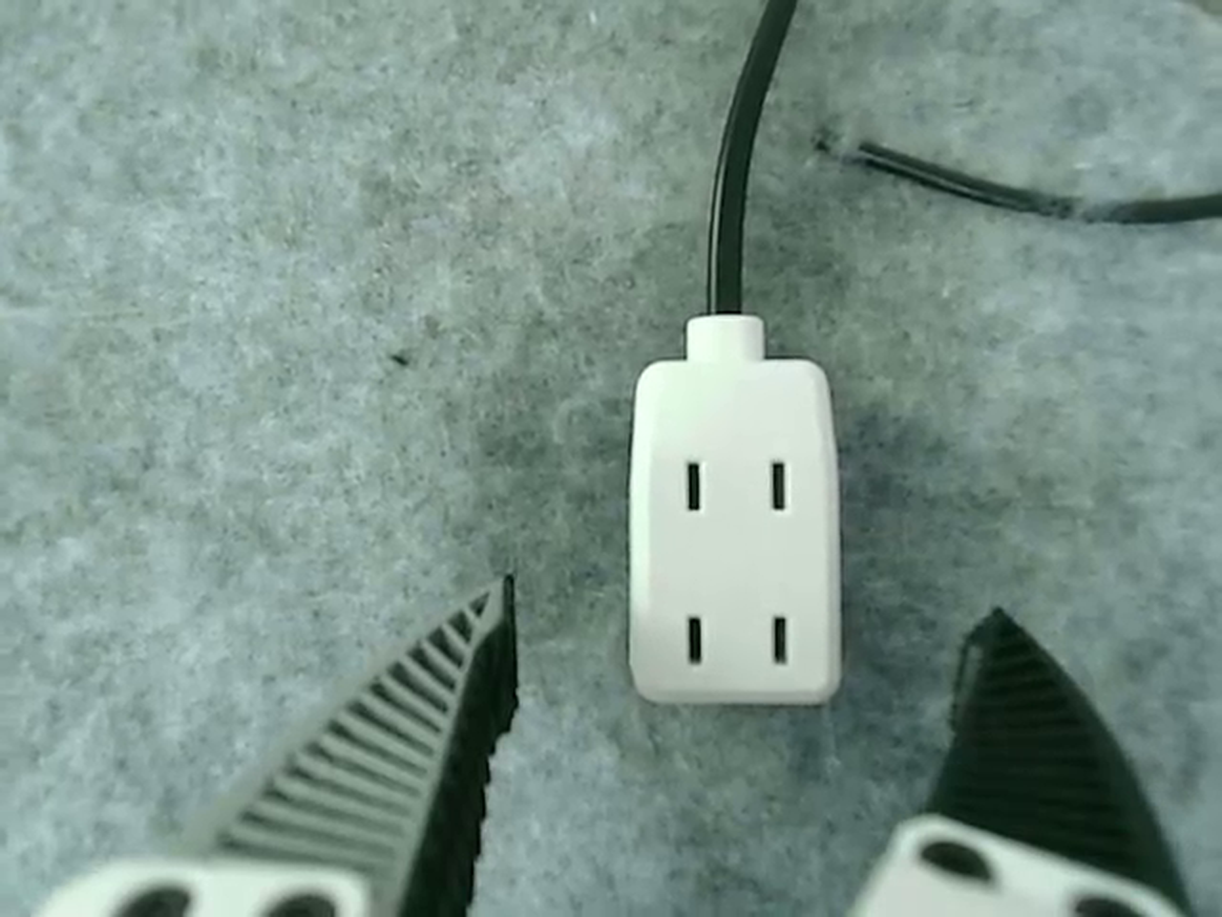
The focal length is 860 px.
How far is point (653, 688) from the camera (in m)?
0.114
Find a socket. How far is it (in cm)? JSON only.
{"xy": [736, 526], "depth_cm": 11.4}
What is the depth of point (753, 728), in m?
0.141
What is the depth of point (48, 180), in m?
0.147
